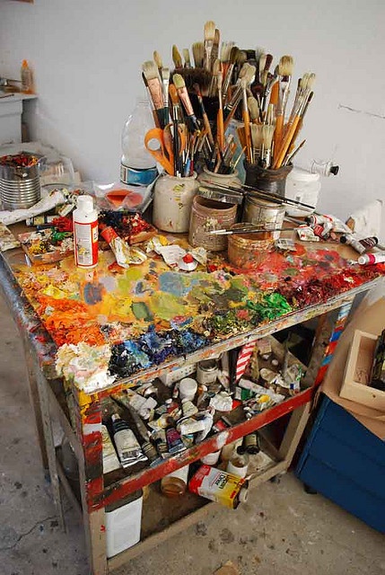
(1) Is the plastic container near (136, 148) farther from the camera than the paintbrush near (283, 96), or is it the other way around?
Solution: The plastic container
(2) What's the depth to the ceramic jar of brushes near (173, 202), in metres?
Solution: 1.61m
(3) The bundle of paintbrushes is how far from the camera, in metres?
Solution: 1.61m
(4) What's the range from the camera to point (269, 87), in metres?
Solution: 1.63m
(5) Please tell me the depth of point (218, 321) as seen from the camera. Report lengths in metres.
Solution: 1.35m
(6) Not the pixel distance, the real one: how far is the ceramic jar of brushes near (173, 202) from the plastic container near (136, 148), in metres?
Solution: 0.39m
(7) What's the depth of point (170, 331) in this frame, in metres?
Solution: 1.31m
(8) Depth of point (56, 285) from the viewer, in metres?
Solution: 1.40m
